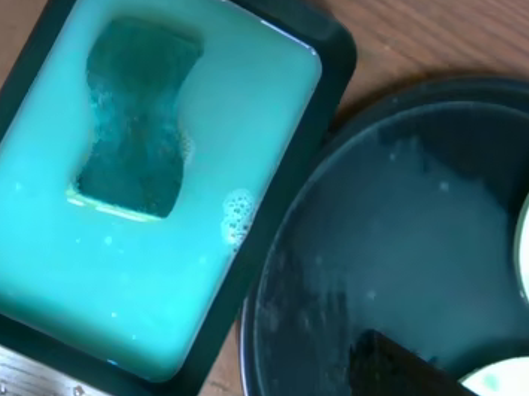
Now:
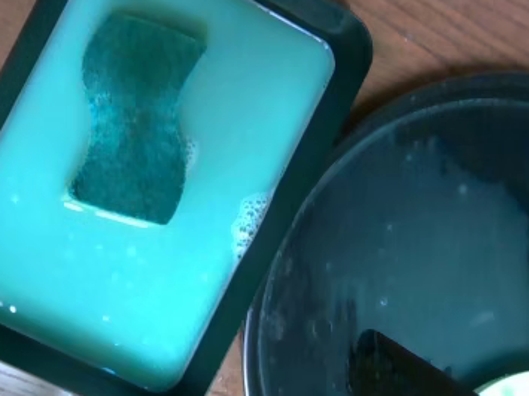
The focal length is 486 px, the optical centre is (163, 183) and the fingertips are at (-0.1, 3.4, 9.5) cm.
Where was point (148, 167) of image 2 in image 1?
[148, 163]
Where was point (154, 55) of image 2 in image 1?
[154, 58]
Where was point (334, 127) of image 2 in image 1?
[322, 127]
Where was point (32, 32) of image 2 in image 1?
[39, 36]
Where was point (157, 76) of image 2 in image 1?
[156, 78]
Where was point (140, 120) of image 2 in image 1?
[141, 119]
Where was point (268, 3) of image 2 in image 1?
[260, 12]
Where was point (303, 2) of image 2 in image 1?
[291, 11]
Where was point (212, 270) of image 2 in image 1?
[209, 262]
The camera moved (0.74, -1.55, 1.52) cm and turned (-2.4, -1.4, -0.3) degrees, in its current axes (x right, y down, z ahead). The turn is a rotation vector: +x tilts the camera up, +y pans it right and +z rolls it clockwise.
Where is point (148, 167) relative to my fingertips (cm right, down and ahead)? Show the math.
Match in image 1: (148, 163)
Lens distortion: small
With the camera's turn undone = (148, 163) rotated by (2.4, 1.4, 0.3) degrees = (160, 143)
Shift in y = 143 - 167 = -24 px
Pixels from centre = 143 - 183 = -40 px
Depth = (focal length * move down - pixels from centre * move ahead) / shift = (486 * (-1.55) - (-40) * 1.52) / (-24) = (-753.3 - (-60.8)) / (-24) = -692.5 / (-24) = 28.9 cm
Right of the camera = (x - centre x) * depth / focal length = (148 - 163) * 28.9 / 486 = -0.9 cm
Down from the camera = (y - centre y) * depth / focal length = (167 - 183) * 28.9 / 486 = -1.0 cm
Offset = (right, down, depth) - fingertips = (-0.9, -1.0, 28.9) - (-0.1, 3.4, 9.5) = (-0.8, -4.4, 19.4) cm
If I closed now, would that point be between the fingertips? no
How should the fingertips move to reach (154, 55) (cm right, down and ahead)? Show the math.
Match in image 1: (154, 58)
Lens distortion: small
With the camera's turn undone = (154, 58) rotated by (2.4, 1.4, 0.3) degrees = (167, 36)
Shift in y = 36 - 55 = -19 px
Pixels from centre = 36 - 183 = -147 px
Depth = (focal length * move down - pixels from centre * move ahead) / shift = (486 * (-1.55) - (-147) * 1.52) / (-19) = (-753.3 - (-223.44)) / (-19) = -529.86 / (-19) = 27.9 cm
Right of the camera = (x - centre x) * depth / focal length = (154 - 163) * 27.9 / 486 = -0.5 cm
Down from the camera = (y - centre y) * depth / focal length = (55 - 183) * 27.9 / 486 = -7.3 cm
Offset = (right, down, depth) - fingertips = (-0.5, -7.3, 27.9) - (-0.1, 3.4, 9.5) = (-0.4, -10.7, 18.4) cm
If I closed now, would that point be between the fingertips? no
